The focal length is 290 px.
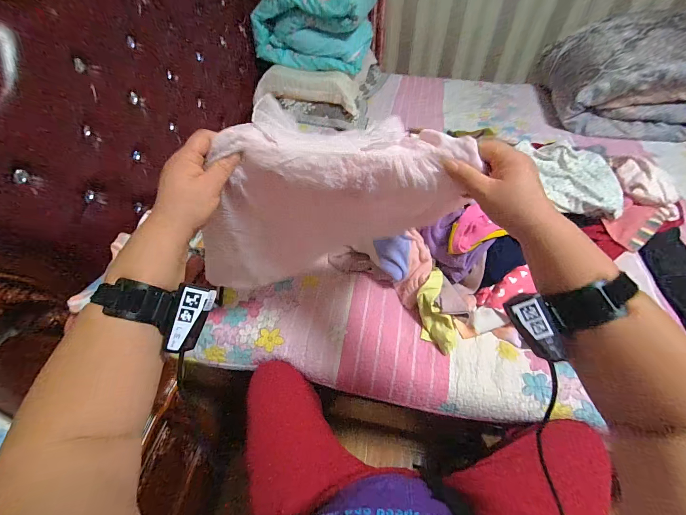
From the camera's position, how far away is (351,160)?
347mm

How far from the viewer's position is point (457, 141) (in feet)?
1.078

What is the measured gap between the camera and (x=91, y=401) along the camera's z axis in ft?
0.815

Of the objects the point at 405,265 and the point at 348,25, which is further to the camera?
the point at 348,25

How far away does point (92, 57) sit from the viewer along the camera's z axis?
68.5 cm

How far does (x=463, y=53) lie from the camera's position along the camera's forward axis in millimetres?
1928

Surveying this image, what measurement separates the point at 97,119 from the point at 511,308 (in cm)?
97.1

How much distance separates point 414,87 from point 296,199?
1176 millimetres

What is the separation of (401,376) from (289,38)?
1354 millimetres

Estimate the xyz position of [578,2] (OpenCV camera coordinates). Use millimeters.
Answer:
(1300, -1404, 1596)

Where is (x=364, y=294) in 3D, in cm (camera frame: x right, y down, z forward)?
(5.6, 9.6, 73.9)

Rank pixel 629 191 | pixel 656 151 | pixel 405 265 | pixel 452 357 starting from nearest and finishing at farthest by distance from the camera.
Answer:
pixel 452 357 → pixel 405 265 → pixel 629 191 → pixel 656 151

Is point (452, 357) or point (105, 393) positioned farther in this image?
point (452, 357)

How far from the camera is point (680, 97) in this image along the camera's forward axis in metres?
0.997

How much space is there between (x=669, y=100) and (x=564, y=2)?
1.055 m

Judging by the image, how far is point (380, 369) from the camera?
0.639 metres

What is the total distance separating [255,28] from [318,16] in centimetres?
28.3

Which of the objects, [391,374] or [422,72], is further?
[422,72]

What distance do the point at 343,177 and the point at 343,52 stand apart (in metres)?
1.085

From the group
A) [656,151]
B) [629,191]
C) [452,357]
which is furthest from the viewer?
[656,151]

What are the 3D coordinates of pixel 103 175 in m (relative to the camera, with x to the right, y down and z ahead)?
(-0.627, -0.214, 0.759)

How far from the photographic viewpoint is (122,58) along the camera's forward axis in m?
0.748

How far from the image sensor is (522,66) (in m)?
1.876
